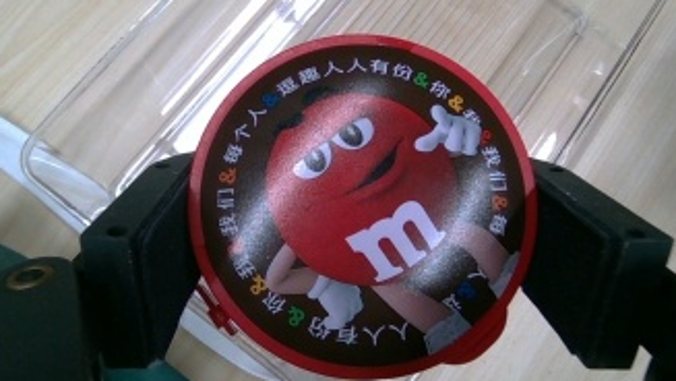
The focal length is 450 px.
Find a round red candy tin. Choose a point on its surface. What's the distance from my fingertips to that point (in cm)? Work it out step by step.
Where the fingertips would meet: pixel (364, 192), depth ≈ 11.2 cm
Round red candy tin: pixel (362, 210), depth ≈ 8.3 cm
Forward = object depth - fingertip depth = 8.3 - 11.2 = -2.9 cm
Right of the fingertips ≈ -0.3 cm
Down from the fingertips ≈ 0.3 cm
Total distance = √(forward² + right² + down²) = √((-2.9)² + (-0.3)² + 0.3²) = 2.9 cm
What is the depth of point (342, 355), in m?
0.080
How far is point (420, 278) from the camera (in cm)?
8.2
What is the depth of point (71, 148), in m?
0.237
